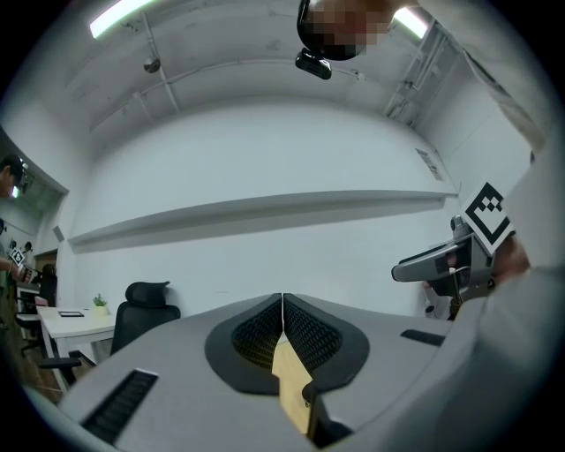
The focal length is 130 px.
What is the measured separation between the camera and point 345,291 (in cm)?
75.3

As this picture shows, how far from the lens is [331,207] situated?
3.126ft

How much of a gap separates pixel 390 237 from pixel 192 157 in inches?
66.49

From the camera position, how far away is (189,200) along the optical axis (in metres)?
0.714

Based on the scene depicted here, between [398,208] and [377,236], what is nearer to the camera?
[377,236]

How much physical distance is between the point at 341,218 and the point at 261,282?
69.7 centimetres

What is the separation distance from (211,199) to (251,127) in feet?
2.564

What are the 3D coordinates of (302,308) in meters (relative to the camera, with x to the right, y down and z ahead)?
(0.014, 0.057, 0.083)

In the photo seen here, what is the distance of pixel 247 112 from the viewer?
111.6 cm

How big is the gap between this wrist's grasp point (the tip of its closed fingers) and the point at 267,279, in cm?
69.8

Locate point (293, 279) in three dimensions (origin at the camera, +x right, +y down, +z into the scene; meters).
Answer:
(0.067, 0.316, 0.761)

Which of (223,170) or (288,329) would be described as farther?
(223,170)

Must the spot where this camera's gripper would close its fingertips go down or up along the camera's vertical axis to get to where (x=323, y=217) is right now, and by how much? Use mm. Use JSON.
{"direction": "up", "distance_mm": 117}

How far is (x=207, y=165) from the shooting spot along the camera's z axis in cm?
81.9

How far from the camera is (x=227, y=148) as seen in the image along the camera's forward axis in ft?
2.905

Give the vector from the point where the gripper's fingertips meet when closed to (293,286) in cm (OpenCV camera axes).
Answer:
(5.8, 30.2, 63.7)

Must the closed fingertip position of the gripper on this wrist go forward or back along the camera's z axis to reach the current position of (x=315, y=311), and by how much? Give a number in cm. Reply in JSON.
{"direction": "back", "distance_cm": 3.2}

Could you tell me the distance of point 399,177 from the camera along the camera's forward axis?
963mm

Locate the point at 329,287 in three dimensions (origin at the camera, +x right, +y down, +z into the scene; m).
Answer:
(0.293, 0.377, 0.758)

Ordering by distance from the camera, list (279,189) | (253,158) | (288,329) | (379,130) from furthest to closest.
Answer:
1. (379,130)
2. (253,158)
3. (279,189)
4. (288,329)

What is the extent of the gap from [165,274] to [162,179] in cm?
68.0

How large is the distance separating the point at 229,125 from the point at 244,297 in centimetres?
139.8

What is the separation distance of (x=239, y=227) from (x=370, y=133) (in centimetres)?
170.7

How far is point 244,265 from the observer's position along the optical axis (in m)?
0.770

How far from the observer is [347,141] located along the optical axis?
1040 mm

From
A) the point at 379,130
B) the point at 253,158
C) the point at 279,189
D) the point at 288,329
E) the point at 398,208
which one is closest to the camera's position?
the point at 288,329

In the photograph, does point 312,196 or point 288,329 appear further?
point 312,196
